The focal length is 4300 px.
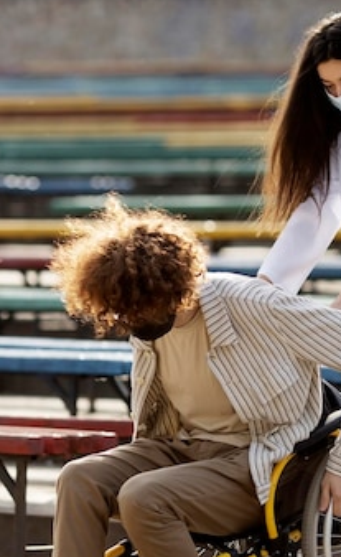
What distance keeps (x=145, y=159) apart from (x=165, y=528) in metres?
21.3

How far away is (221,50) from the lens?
53.1m

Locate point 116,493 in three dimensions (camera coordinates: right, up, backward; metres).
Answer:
(-0.13, -0.52, -10.50)

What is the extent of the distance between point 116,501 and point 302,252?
1385 millimetres

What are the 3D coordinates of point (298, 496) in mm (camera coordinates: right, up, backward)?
(321, -545, -10725)

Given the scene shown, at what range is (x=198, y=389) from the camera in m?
10.8

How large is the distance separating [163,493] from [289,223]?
5.32 ft

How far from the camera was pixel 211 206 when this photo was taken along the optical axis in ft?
81.9

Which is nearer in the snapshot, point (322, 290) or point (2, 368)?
point (2, 368)

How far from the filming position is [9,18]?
182ft

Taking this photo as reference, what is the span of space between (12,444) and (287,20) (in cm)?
3926

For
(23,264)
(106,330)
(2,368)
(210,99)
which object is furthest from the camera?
(210,99)

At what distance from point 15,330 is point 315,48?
1099 cm

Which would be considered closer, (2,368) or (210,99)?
(2,368)

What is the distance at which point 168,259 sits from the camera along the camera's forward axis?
10.4m

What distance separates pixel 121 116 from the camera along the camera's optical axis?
128ft

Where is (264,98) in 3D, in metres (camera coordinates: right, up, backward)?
(0.86, 1.66, -39.53)

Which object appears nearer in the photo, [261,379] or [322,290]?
[261,379]

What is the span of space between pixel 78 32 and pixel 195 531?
146 feet

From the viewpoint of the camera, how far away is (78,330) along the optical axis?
70.2 ft

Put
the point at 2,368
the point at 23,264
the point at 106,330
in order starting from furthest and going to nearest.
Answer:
the point at 23,264
the point at 2,368
the point at 106,330

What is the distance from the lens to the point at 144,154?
1238 inches

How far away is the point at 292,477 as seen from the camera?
422 inches
